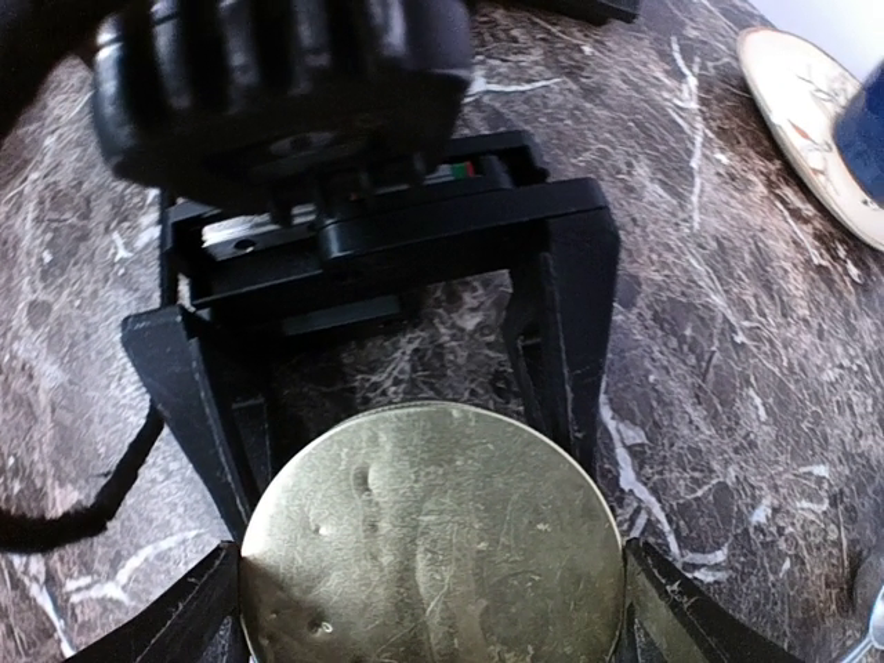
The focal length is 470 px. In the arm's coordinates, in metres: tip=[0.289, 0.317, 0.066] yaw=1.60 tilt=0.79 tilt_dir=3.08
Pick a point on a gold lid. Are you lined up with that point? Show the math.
Gold lid: pixel (431, 532)
Spot straight below the gripper: (430, 572)
Gap right in the picture ≈ 0.000 m
Gap up in the picture ≈ 0.009 m
Picture right, in the arm's axes = (cos(yaw), sin(yaw)) = (cos(1.60), sin(1.60)) = (-0.029, 1.000)
Picture up, in the arm's axes = (-sin(yaw), cos(yaw)) = (-1.000, -0.029)
Move = gap right × picture right + gap up × picture up = 0.000 × (-0.029, 1.000) + 0.009 × (-1.000, -0.029) = (-0.009, 0.000) m
New position = tip + move = (0.289, 0.317) + (-0.009, 0.000) = (0.280, 0.317) m
Length of the move = √((-0.009)² + 0.000²) = 0.009 m
Lined up (within 0.02 m)? 0.009 < 0.02, so yes
